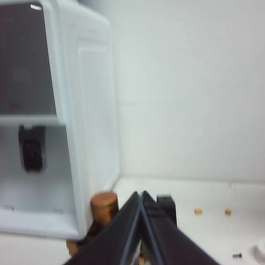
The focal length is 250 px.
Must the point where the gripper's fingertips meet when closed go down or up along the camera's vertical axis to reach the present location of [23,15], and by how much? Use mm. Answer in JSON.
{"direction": "up", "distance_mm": 183}

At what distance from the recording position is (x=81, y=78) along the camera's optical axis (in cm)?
39.2

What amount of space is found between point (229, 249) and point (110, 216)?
198mm

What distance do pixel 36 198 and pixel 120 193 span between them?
18.4 cm

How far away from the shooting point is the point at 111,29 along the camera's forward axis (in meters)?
0.54

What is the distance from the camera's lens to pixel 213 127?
575mm

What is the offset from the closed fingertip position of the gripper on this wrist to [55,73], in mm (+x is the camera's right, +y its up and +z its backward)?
(-93, 115, -238)

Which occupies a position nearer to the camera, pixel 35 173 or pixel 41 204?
pixel 35 173

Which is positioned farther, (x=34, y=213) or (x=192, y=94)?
(x=192, y=94)

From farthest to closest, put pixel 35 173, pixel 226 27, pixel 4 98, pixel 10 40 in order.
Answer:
pixel 226 27 > pixel 35 173 > pixel 4 98 > pixel 10 40

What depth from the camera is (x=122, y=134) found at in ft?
2.03

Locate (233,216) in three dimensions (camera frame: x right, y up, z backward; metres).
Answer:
(0.190, -0.159, -0.474)

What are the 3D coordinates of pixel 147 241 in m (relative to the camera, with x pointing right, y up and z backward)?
(0.004, -0.031, -0.072)

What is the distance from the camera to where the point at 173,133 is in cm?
59.7

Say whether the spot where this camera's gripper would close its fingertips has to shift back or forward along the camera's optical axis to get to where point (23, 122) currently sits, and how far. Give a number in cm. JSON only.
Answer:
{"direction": "forward", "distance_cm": 26.1}

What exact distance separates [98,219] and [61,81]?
23.9cm

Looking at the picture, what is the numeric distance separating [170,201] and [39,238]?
0.24 metres

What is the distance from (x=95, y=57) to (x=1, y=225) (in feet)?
1.12

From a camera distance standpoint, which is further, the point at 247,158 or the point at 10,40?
the point at 247,158

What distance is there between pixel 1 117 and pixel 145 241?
1.144 ft

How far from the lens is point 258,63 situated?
1.707 feet

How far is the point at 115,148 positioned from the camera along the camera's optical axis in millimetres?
584

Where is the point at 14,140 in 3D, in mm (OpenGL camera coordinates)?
(-201, -14, -430)

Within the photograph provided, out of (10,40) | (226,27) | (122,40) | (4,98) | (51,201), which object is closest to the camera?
(10,40)

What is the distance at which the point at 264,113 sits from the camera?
54.7 centimetres

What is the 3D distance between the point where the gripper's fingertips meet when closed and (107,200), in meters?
0.34

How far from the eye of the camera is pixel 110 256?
0.07 m
